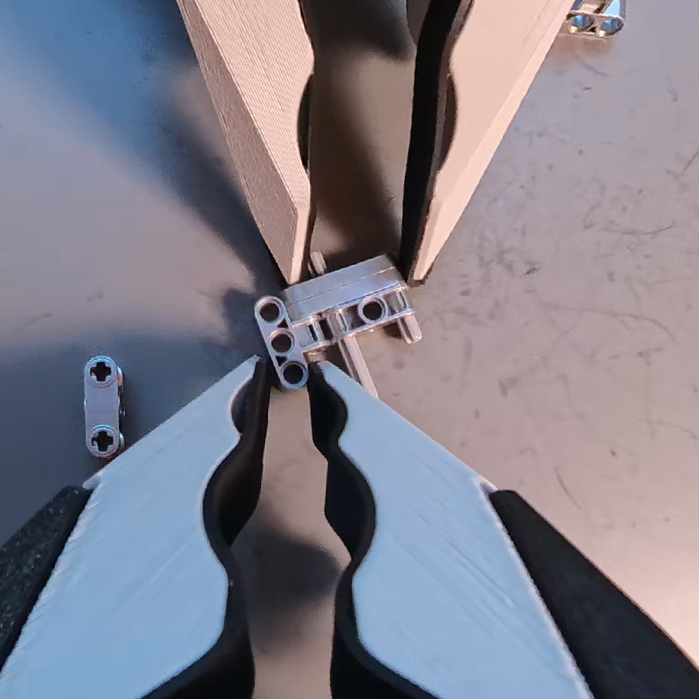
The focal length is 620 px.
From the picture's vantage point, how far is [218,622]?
0.069 meters

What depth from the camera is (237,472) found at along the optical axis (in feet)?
0.326

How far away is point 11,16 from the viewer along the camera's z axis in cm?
16.4

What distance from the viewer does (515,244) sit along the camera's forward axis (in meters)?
0.174

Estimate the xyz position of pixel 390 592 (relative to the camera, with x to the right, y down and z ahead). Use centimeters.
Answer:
(0.5, 3.1, 7.6)

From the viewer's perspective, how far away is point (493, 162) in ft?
0.585

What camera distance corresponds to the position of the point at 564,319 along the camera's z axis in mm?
171

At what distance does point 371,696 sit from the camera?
0.066 m

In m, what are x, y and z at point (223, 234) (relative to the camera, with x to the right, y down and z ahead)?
(-0.033, -0.027, 0.161)

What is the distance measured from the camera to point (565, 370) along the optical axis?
0.552ft

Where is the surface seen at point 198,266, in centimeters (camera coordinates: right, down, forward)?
(-3.9, -1.9, 15.7)

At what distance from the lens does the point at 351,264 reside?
0.540 ft
